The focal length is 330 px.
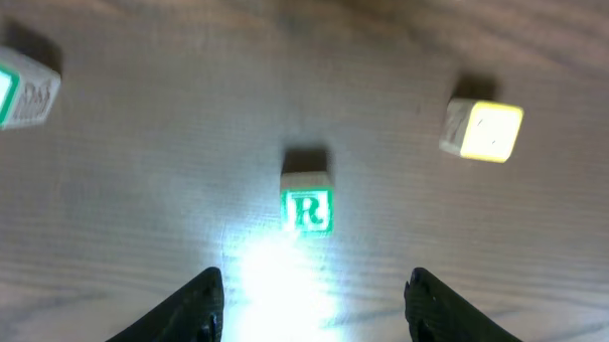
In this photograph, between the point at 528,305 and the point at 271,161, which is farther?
the point at 528,305

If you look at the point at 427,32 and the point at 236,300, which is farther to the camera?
the point at 236,300

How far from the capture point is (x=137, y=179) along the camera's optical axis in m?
0.21

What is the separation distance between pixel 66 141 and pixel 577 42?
1.056ft

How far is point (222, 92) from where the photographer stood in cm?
19.7

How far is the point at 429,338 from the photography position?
0.232 feet

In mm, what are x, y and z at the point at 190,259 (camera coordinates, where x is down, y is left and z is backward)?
(60, 77, -224)

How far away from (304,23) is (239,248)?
0.491 ft

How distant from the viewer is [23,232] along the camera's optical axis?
0.21 metres

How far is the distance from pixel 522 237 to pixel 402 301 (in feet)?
0.33

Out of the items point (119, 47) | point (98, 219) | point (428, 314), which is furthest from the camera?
point (98, 219)

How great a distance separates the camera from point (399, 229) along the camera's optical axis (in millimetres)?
227

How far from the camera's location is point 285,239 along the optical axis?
0.22m

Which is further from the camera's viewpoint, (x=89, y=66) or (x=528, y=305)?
(x=528, y=305)

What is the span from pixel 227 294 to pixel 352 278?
0.294 feet

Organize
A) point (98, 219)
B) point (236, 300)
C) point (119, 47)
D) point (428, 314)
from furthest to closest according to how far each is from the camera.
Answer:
point (236, 300) → point (98, 219) → point (119, 47) → point (428, 314)

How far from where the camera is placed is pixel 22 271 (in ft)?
0.72

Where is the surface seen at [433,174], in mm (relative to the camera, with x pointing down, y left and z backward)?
(2, -87, -218)

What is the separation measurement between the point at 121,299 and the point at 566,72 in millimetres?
334

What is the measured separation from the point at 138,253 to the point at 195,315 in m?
0.17

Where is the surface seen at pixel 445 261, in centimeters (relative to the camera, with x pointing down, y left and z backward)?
(6.6, -10.3, -23.6)

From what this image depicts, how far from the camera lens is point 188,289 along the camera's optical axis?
0.08 m

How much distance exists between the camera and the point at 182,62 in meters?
0.19
